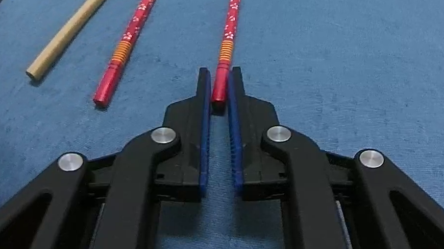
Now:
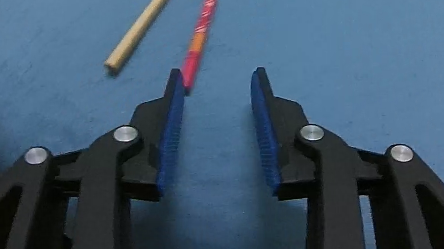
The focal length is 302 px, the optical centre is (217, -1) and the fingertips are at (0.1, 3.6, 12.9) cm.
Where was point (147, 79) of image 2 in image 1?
[66, 90]
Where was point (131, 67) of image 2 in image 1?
[53, 77]
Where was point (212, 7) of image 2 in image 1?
[145, 11]
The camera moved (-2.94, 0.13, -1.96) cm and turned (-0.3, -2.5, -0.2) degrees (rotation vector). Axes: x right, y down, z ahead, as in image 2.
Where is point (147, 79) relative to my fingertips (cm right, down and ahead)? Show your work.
Same point in image 1: (66, 90)
Lens distortion: too large to triangulate
Estimated depth ≈ 14.5 cm
Right of the camera ≈ -3.5 cm
Down from the camera ≈ 4.0 cm
From the fingertips = (right, down, depth) - fingertips = (-3.5, 4.0, 14.5) - (0.1, 3.6, 12.9) = (-3.6, 0.4, 1.6) cm
Between the fingers? maybe
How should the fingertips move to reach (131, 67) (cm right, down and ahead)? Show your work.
Same point in image 1: (53, 77)
Lens distortion: too large to triangulate
Estimated depth ≈ 15.1 cm
Right of the camera ≈ -4.5 cm
Down from the camera ≈ 3.6 cm
From the fingertips = (right, down, depth) - fingertips = (-4.5, 3.6, 15.1) - (0.1, 3.6, 12.9) = (-4.6, 0.0, 2.2) cm
Between the fingers? no
